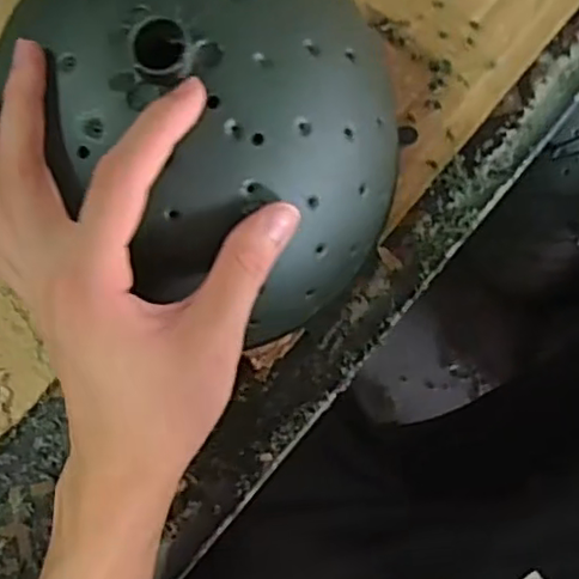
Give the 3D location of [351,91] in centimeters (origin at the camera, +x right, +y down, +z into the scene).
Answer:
(2.6, -8.2, 32.3)

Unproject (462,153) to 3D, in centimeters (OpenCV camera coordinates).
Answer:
(9.0, -7.0, 39.7)

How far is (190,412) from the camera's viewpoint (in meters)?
0.285

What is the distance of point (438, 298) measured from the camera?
112.1 cm

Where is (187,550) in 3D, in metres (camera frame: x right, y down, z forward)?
(-0.052, 0.132, 0.364)

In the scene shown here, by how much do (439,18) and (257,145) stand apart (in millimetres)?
166

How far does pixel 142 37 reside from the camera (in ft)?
0.943

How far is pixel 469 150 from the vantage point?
398 millimetres

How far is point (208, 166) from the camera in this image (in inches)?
11.66

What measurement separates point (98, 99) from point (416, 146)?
170mm

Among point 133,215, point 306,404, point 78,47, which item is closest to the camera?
point 133,215

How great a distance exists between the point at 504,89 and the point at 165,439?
0.257 m

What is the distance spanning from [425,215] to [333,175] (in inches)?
3.47

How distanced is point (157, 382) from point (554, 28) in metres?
0.287

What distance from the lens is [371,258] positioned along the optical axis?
38.8 cm

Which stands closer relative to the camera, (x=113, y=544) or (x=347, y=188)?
(x=113, y=544)

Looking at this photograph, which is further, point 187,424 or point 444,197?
point 444,197

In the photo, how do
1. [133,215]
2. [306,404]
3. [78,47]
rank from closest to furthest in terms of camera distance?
[133,215] → [78,47] → [306,404]

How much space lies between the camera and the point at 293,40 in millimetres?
310

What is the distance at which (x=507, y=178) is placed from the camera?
392 mm

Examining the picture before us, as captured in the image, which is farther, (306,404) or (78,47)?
(306,404)

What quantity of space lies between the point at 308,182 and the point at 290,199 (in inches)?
0.43

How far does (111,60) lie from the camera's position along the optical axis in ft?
0.973
